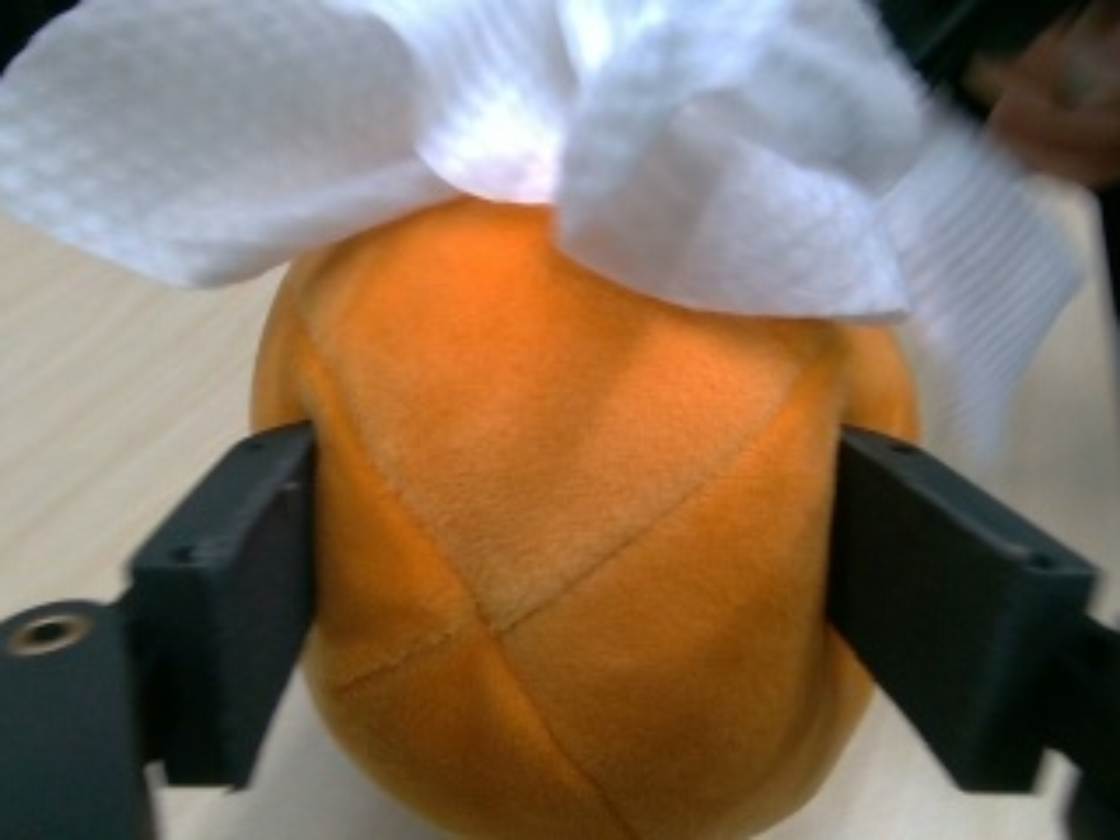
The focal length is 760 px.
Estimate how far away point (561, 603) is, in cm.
7.7
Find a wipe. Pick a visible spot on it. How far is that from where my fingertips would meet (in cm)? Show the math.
Where the fingertips would meet: pixel (569, 463), depth ~ 11.2 cm
Wipe: pixel (208, 131), depth ~ 9.7 cm
Ahead = object depth - fingertip depth = 9.7 - 11.2 = -1.5 cm
Right of the fingertips ~ -4.8 cm
Down from the fingertips ~ -4.4 cm
Straight-line distance = sqrt(ahead**2 + right**2 + down**2) = sqrt((-1.5)**2 + (-4.8)**2 + (-4.4)**2) = 6.7 cm
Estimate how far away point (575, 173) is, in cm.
7.9
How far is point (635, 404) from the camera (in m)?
0.082
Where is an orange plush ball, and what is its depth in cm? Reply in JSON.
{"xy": [586, 673], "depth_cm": 7.8}
